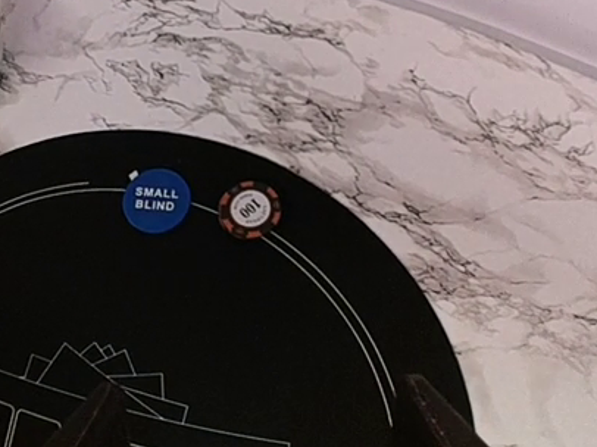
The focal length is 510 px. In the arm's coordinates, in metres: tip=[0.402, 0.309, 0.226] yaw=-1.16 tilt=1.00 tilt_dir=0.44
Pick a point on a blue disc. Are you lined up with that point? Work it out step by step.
Blue disc: at (158, 199)
Spot straight below the gripper: (274, 420)
Error right in the image ≈ -0.079 m
Error up in the image ≈ 0.148 m
Image right, in the arm's axes = (cos(yaw), sin(yaw)) = (cos(-1.16), sin(-1.16)) = (0.399, -0.917)
Image up, in the arm's axes = (-sin(yaw), cos(yaw)) = (0.917, 0.399)
Move = error right · image right + error up · image up = -0.079 · (0.399, -0.917) + 0.148 · (0.917, 0.399) = (0.104, 0.131) m
Goal = tip + move = (0.402, 0.309) + (0.104, 0.131) = (0.506, 0.440) m
Length of the move = √(0.104² + 0.131²) = 0.167 m
Lined up (within 0.02 m)? 0.167 ≥ 0.02, so no
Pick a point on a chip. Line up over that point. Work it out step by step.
Chip: at (249, 206)
Spot straight below the gripper: (274, 420)
Error right in the image ≈ -0.014 m
Error up in the image ≈ 0.136 m
Image right, in the arm's axes = (cos(yaw), sin(yaw)) = (cos(-1.16), sin(-1.16)) = (0.399, -0.917)
Image up, in the arm's axes = (-sin(yaw), cos(yaw)) = (0.917, 0.399)
Move = error right · image right + error up · image up = -0.014 · (0.399, -0.917) + 0.136 · (0.917, 0.399) = (0.119, 0.067) m
Goal = tip + move = (0.402, 0.309) + (0.119, 0.067) = (0.521, 0.376) m
Length of the move = √(0.119² + 0.067²) = 0.137 m
Lined up before the move (within 0.02 m)? 0.137 ≥ 0.02, so no
